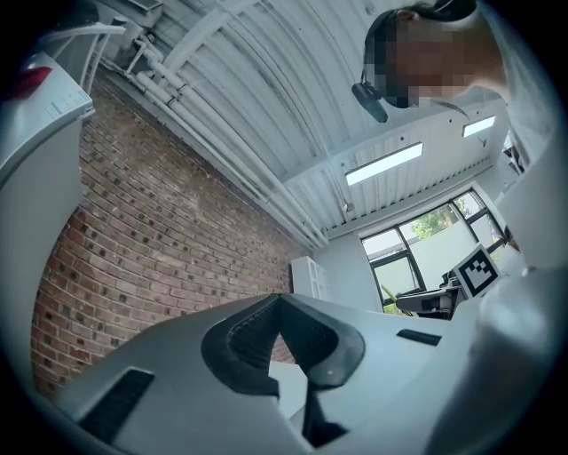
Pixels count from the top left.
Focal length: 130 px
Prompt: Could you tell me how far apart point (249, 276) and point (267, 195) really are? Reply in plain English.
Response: A string stretched from point (249, 276) to point (267, 195) would measure 40.5 inches.

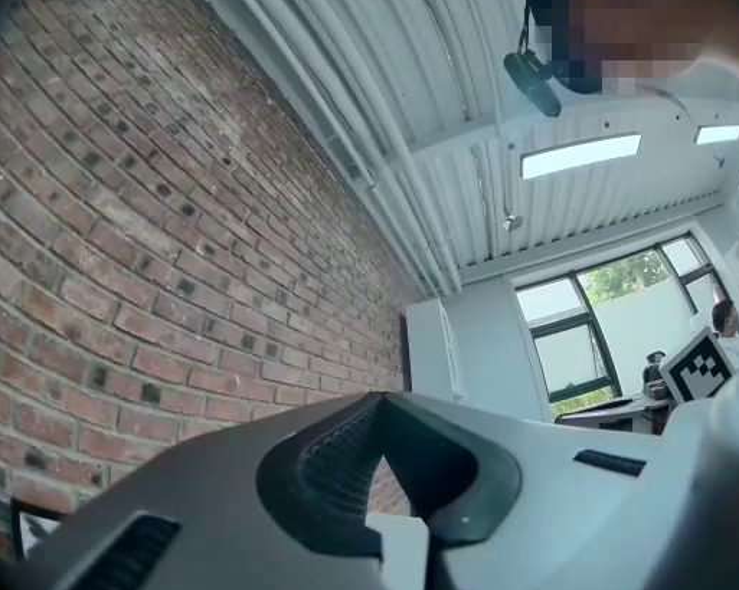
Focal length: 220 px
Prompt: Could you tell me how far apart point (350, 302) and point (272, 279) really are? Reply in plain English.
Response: A string stretched from point (350, 302) to point (272, 279) would measure 18.3 inches.

